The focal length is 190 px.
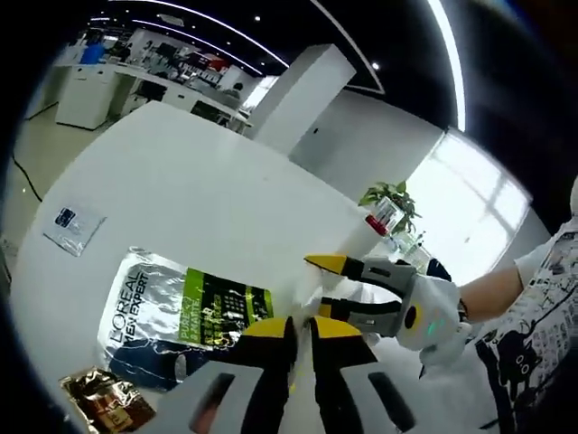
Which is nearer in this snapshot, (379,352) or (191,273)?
(191,273)

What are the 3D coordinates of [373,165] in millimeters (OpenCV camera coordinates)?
(1125, -943, 2557)

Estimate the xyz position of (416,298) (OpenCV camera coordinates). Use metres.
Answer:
(0.110, 0.065, 0.143)

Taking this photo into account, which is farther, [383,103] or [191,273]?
[383,103]

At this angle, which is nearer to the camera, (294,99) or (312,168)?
(294,99)

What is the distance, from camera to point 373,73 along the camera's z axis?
2001 mm

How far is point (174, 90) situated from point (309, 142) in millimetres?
2617

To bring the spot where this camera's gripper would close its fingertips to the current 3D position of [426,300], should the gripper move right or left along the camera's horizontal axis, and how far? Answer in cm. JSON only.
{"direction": "right", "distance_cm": 11.4}

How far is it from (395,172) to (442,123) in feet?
3.733

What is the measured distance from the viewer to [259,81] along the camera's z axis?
4299 millimetres

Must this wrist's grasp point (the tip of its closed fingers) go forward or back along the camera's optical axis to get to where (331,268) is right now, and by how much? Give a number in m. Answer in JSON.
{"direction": "forward", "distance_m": 0.082}

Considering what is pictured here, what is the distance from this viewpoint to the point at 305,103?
2348mm

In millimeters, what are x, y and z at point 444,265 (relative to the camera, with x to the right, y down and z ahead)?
(1823, 451, 1813)

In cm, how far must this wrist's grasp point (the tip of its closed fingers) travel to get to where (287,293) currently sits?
11.2

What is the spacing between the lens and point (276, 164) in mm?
841

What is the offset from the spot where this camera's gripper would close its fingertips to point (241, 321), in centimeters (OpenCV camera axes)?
(-4.8, 3.4, 3.0)

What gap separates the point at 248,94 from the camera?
434.5cm

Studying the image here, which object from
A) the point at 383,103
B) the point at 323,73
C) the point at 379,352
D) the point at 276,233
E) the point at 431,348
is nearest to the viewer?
the point at 431,348

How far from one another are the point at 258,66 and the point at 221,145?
553.1cm

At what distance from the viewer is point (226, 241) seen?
232mm

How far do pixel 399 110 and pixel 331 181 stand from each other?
1.718 m

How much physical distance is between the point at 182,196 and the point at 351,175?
282.6 cm

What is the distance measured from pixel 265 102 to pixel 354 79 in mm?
1816

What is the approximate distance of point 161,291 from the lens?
12.2cm

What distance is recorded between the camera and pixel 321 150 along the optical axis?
320.6 cm

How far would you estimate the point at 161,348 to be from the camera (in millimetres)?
87

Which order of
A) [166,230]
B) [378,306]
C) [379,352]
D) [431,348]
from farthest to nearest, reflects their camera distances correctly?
[379,352] → [378,306] → [166,230] → [431,348]
